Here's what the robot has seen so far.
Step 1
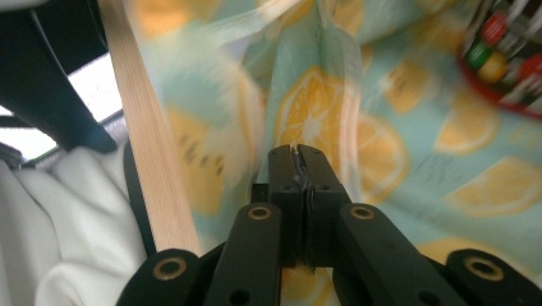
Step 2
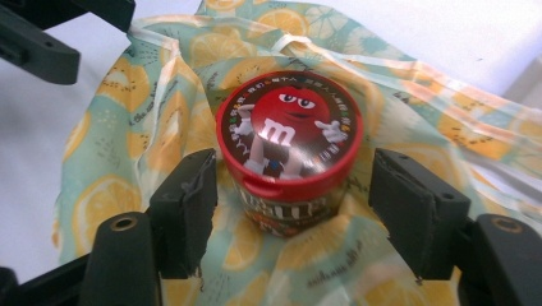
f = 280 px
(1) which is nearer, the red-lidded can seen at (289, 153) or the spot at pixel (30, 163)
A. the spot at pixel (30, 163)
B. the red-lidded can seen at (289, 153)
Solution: B.
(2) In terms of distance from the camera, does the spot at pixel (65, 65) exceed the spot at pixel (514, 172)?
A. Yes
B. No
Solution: B.
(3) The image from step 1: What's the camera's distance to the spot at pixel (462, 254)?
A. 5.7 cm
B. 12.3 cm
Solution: A.
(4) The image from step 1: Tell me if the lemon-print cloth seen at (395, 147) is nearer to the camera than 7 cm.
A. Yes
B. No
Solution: B.
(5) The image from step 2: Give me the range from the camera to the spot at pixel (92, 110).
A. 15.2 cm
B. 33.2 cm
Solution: A.
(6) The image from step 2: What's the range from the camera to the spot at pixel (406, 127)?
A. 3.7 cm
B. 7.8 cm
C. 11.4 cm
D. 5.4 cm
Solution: C.
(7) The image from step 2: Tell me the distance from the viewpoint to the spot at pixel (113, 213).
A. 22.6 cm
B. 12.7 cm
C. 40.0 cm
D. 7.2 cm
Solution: B.
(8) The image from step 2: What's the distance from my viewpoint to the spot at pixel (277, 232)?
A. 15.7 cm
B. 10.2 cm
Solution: A.
